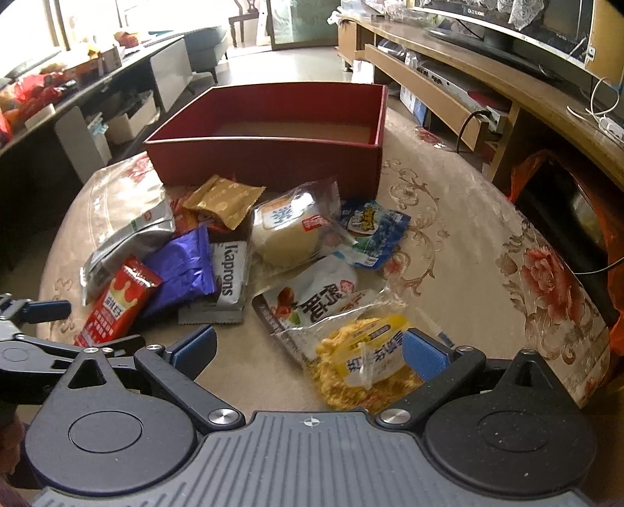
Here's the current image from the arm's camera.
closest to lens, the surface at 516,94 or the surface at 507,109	the surface at 516,94
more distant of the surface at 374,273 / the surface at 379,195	the surface at 379,195
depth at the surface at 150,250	0.247 metres
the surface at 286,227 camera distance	0.219 metres
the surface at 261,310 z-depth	0.218 metres
